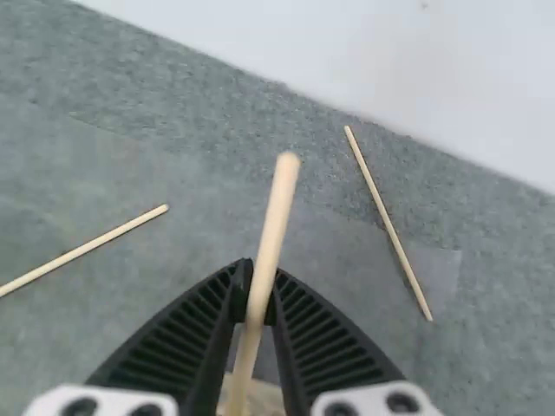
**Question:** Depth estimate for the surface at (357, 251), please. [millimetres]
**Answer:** 356 mm

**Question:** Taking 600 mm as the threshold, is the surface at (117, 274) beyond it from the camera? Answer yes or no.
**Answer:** no

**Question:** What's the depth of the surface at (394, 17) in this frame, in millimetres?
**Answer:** 316 mm

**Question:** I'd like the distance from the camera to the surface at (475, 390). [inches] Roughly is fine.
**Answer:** 13 in

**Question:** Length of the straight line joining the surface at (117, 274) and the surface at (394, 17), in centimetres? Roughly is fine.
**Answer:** 30 cm

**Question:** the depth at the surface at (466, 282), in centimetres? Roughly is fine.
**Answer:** 37 cm

